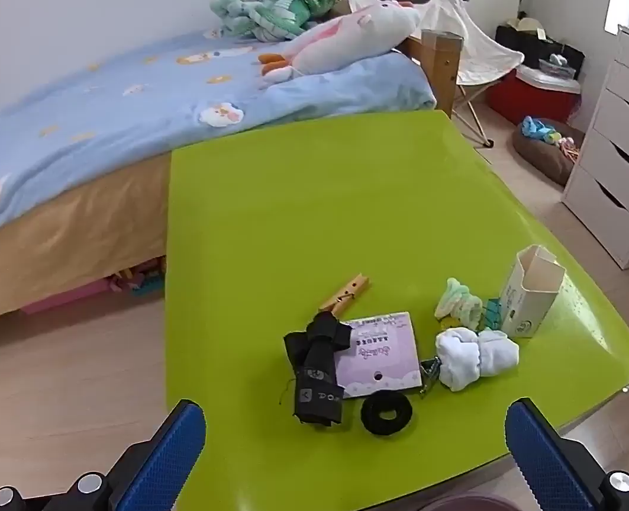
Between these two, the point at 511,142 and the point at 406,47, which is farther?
the point at 511,142

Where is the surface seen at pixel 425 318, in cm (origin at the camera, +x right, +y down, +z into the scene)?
(9.9, 5.6, 31.2)

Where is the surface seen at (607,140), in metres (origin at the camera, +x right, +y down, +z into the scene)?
(0.861, -0.392, 0.800)

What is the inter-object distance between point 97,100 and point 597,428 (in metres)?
1.575

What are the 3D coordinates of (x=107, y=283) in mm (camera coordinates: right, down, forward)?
(-574, 57, 888)

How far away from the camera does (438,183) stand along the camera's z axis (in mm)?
471

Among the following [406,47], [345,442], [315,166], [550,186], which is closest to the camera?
[345,442]

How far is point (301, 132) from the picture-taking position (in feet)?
1.941

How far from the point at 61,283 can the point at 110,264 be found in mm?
148

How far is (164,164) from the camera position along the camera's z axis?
62.1cm

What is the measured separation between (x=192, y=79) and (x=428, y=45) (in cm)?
61.7

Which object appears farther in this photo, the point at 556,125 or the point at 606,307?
the point at 556,125

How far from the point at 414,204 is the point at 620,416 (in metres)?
0.685

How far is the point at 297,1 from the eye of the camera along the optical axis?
1.097 m

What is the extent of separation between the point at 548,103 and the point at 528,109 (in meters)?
0.107

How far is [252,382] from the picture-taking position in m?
0.281

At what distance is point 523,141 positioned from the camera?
1270mm

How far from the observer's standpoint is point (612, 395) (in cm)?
23.2

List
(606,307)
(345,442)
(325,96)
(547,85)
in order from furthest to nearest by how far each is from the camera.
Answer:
(547,85), (325,96), (606,307), (345,442)

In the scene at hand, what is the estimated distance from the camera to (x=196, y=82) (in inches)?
33.48

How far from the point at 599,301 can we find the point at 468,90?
4.218 ft

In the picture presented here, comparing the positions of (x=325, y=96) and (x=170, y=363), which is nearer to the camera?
(x=170, y=363)

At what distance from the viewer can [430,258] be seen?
14.47 inches
